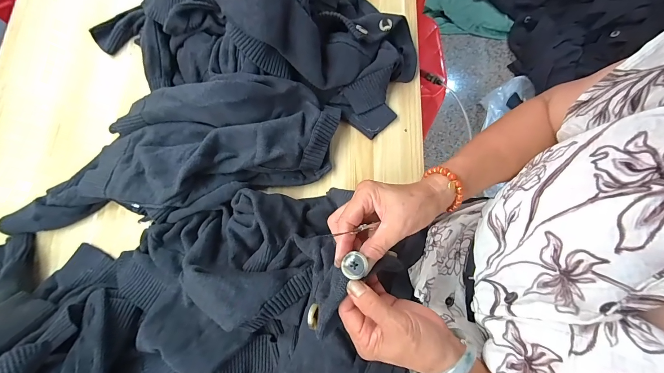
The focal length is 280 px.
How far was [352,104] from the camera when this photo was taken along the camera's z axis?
629 mm

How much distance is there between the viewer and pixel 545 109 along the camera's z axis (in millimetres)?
333

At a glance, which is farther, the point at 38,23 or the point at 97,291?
the point at 38,23

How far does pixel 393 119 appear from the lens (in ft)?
2.077

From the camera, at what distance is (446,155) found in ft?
4.458

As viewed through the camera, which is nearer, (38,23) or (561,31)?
(38,23)

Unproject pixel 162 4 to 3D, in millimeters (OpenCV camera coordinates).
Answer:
(-346, -370, 578)

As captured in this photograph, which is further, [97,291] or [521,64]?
[521,64]

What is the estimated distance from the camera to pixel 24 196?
60.2 cm

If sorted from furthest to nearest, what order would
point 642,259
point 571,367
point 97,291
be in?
point 97,291
point 571,367
point 642,259

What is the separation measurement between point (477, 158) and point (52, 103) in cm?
88.9

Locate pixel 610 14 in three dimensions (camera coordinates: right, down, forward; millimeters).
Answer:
(1218, -752, 1240)

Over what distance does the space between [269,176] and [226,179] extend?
3.21 inches

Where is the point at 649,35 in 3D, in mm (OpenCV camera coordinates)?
(1254, -598, 1122)

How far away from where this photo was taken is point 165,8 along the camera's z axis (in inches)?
22.40

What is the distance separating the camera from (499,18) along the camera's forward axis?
149.2 cm

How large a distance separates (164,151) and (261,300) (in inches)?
13.22

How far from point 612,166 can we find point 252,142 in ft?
1.646

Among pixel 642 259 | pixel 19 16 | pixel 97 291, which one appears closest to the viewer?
pixel 642 259

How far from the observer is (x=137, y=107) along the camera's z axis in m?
0.594

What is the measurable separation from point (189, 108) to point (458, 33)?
4.817 feet

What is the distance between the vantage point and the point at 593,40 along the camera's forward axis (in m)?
1.270

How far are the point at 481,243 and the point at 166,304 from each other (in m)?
0.510
